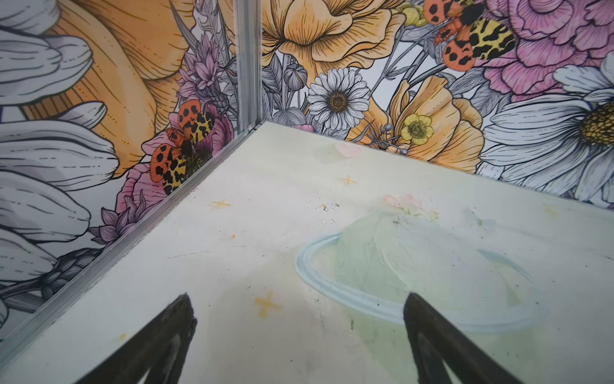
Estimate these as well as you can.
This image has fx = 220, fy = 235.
Compared with the jaws, is the pale ringed dome seen at (414, 276) on the left or the right?

Right.

Is the pale ringed dome seen at (414, 276) beyond where the jaws end up after a 0.2 m advance along their pointing direction? Yes or no?

No.

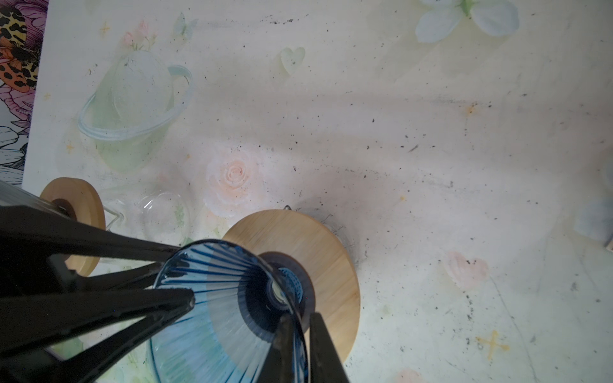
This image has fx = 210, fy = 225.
Compared with the jaws, is the round wooden disc seen at (331, 252) on the left or the right?

Right.

Is the round wooden disc seen at (331, 252) beyond where the jaws end up after a 0.12 m advance along their pointing direction? Yes or no?

No.

